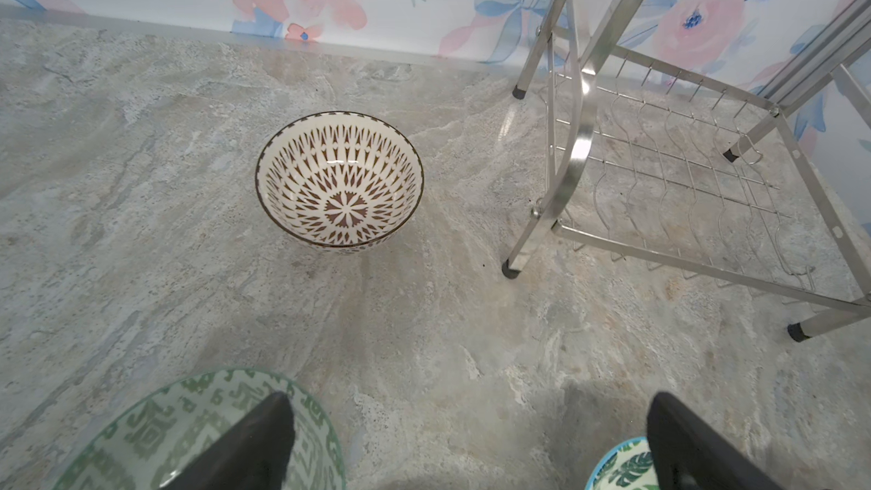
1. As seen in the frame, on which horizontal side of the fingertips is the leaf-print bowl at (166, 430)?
left
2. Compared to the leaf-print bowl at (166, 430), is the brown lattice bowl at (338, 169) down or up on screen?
up
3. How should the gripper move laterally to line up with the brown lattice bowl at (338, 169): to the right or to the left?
left
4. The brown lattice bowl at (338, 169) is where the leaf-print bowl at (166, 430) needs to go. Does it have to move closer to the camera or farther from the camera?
farther
